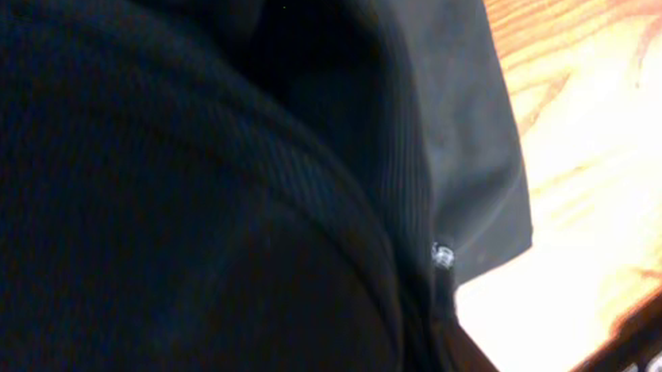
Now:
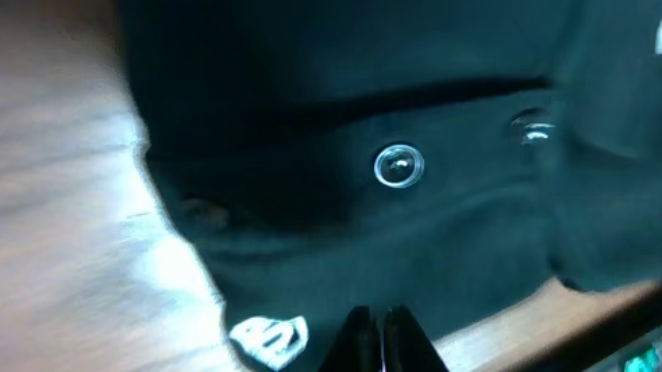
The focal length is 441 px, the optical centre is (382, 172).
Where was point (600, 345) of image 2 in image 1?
out of view
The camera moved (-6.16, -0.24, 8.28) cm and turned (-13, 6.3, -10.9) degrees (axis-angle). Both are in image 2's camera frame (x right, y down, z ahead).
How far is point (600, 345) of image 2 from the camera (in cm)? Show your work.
Same point in image 1: out of view, so can't triangulate
Estimated depth ≈ 26.7 cm
